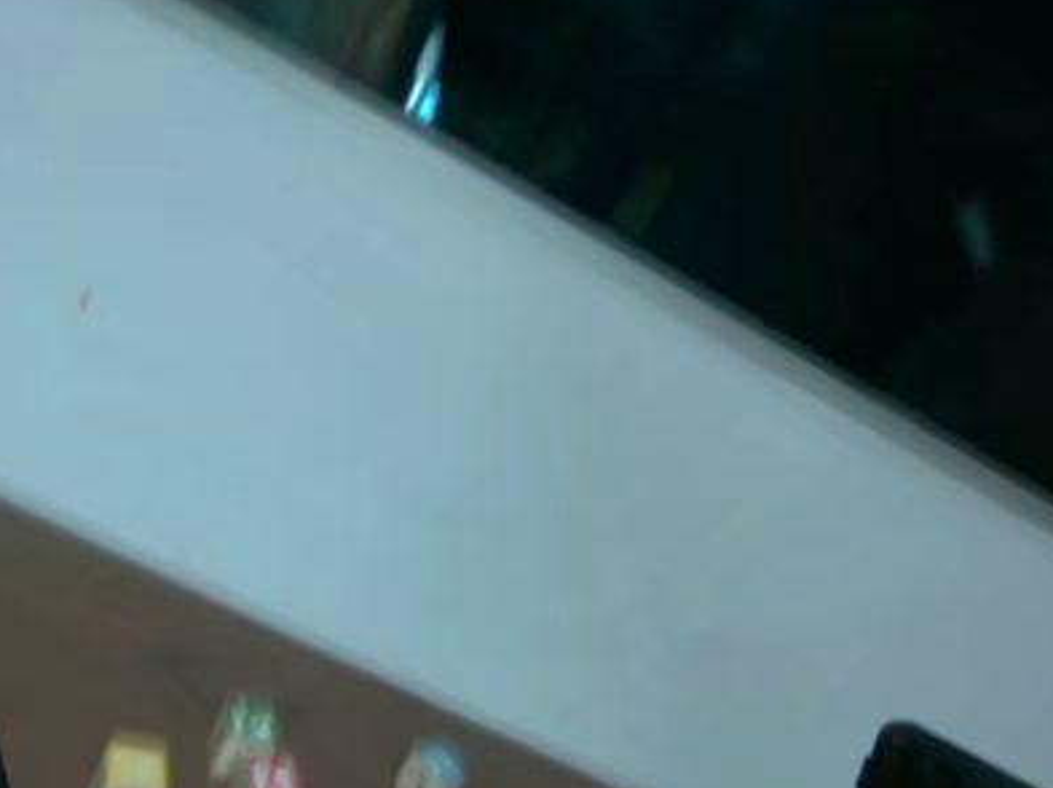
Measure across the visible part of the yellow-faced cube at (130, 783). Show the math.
True span ≈ 3.6 cm
Edges: (92, 783), (167, 783)
Span in the image = 167 - 92 = 75 px
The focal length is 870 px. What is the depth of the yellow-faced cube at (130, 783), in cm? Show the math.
Depth = focal length · true span / span in the image = 870 · 3.6 / 75 = 41.8 cm
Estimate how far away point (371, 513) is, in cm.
66.3
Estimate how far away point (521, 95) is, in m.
0.608
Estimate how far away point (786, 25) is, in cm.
60.8
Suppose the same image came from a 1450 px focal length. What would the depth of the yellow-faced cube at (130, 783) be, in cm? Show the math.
Depth = focal length · true span / span in the image = 1450 · 3.6 / 75 = 69.6 cm
